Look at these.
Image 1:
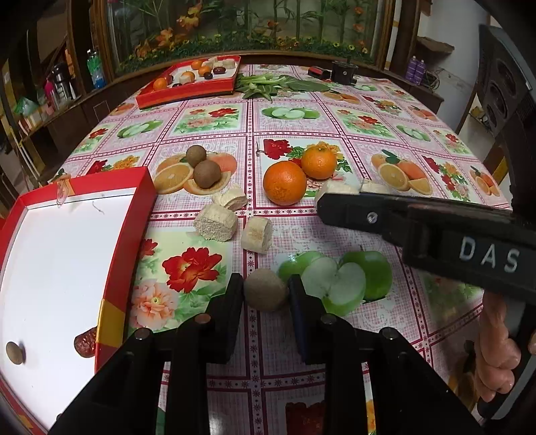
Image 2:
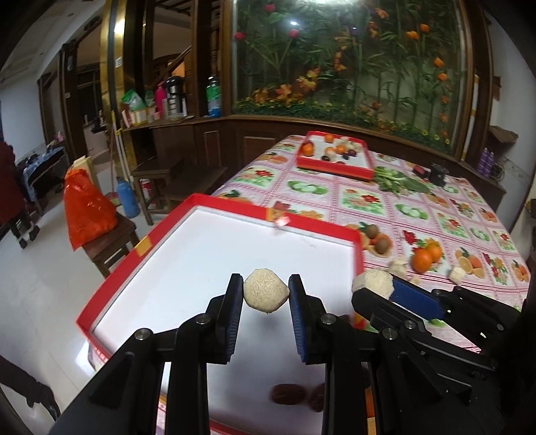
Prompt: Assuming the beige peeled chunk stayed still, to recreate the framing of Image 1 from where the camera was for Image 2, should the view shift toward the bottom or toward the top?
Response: Toward the bottom.

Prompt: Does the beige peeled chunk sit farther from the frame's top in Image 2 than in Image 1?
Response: Yes.

